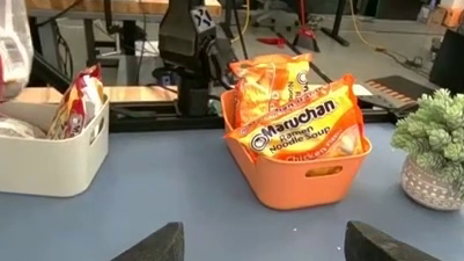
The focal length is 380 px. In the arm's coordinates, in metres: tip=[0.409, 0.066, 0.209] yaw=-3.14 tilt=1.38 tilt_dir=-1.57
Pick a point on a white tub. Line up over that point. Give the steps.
White tub: pixel (8, 161)
Going straight down, the gripper lands: below the picture
Error right in the picture ≈ -0.254 m
Error up in the picture ≈ 0.268 m
Picture right, in the arm's axes = (cos(yaw), sin(yaw)) = (cos(-3.14), sin(-3.14)) = (-1.000, -0.002)
Picture up, in the arm's axes = (-sin(yaw), cos(yaw)) = (0.002, -1.000)
Move = error right * picture right + error up * picture up = -0.254 * (-1.000, -0.002) + 0.268 * (0.002, -1.000) = (0.255, -0.267) m
New position = tip + move = (0.409, 0.066) + (0.255, -0.267) = (0.664, -0.201) m
Distance to move = sqrt(0.255^2 + (-0.267)^2) = 0.369 m
Lined up before moving (within 0.02 m)? 0.369 >= 0.02, so no
